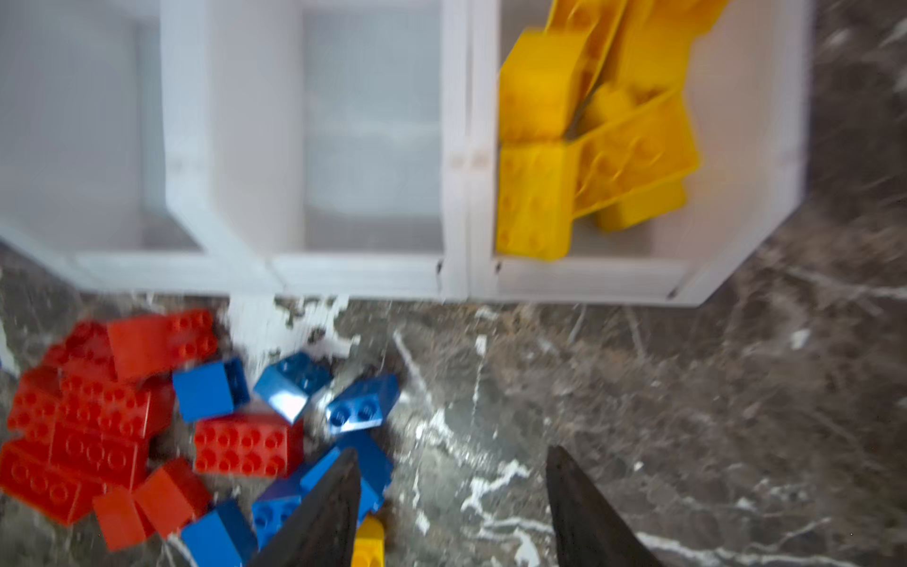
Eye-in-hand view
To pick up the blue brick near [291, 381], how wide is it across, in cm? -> 3.0
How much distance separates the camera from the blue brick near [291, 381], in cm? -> 18.8
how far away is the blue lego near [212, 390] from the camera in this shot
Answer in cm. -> 20.9
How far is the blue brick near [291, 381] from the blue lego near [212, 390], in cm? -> 6.7
